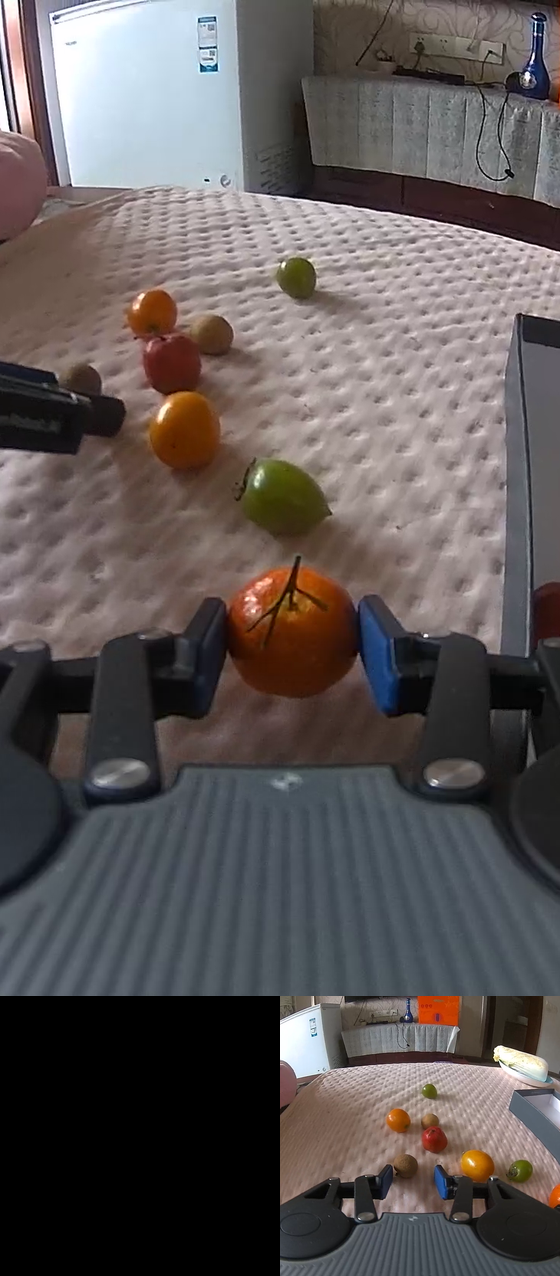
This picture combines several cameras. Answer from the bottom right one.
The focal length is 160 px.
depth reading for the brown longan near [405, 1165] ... 6 inches
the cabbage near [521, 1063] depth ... 15 inches
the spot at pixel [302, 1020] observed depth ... 36 inches
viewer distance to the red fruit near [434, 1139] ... 7 inches
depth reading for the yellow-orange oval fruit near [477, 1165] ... 6 inches
